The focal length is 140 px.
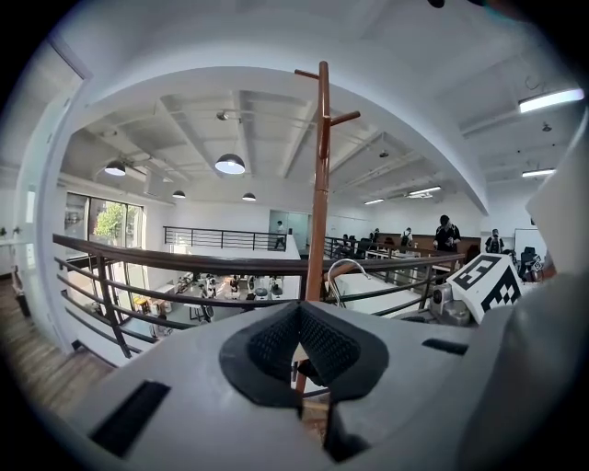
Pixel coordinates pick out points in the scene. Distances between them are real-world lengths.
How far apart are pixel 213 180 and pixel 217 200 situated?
1162 millimetres

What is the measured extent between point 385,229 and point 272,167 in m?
7.579

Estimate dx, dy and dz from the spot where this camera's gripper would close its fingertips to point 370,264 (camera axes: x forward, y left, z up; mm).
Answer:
(780, -500, -152)

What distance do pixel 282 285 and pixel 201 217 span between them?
5945mm

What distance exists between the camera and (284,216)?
26.997 ft

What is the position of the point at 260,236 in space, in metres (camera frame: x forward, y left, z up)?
(7.802, 2.047, -0.114)

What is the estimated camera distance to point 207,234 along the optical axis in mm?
7202

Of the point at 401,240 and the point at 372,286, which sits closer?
the point at 372,286

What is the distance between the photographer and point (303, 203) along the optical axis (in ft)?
26.759

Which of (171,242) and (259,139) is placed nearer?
(259,139)

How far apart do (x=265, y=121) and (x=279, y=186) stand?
4.468m

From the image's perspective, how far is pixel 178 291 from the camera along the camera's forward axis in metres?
6.698

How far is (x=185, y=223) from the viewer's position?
6.790 m

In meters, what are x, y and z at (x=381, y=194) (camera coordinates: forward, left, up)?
(7.165, -4.865, 2.327)

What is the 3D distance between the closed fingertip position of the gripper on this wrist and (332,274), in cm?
22.1

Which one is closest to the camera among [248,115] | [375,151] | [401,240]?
[248,115]

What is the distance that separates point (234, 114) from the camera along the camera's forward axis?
2.532m

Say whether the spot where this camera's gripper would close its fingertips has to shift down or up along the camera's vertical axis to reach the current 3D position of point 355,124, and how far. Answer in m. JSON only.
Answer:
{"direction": "up", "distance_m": 3.087}

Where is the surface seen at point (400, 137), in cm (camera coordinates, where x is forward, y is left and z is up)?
(124.9, -125.5, 118.0)

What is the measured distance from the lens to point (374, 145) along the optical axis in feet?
12.521

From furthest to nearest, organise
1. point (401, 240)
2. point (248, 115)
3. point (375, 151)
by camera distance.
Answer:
point (401, 240) > point (375, 151) > point (248, 115)

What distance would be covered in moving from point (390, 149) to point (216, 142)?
6.101m

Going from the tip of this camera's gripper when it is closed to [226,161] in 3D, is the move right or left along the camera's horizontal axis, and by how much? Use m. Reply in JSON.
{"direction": "left", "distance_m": 1.303}

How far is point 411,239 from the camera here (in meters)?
6.216

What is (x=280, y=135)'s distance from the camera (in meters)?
4.003

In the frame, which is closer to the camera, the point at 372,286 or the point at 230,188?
the point at 372,286

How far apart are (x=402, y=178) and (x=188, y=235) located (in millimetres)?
11710
